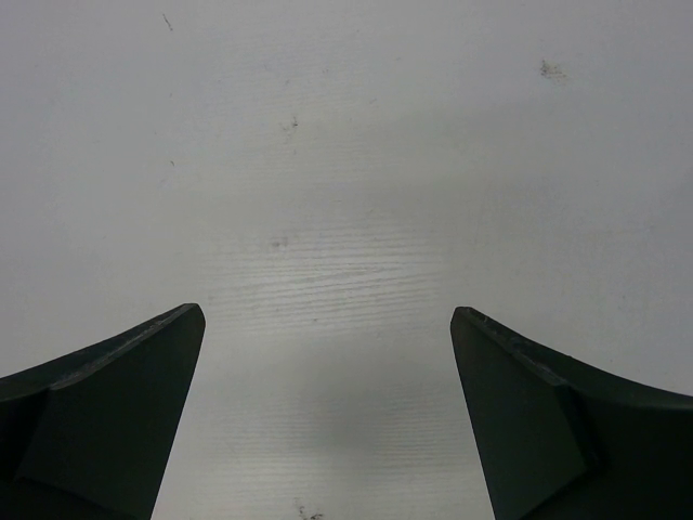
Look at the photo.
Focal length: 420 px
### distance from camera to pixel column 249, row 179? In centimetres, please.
Pixel column 249, row 179 sits about 30.9 cm away.

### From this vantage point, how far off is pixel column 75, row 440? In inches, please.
The camera is 3.2 in from pixel column 75, row 440.

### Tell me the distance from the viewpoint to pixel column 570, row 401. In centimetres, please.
Approximately 7.3 cm.

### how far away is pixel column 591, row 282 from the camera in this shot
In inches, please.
11.4 in or so.

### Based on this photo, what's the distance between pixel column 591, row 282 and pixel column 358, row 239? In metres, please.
It comes to 0.163 m.

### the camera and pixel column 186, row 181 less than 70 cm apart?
Yes

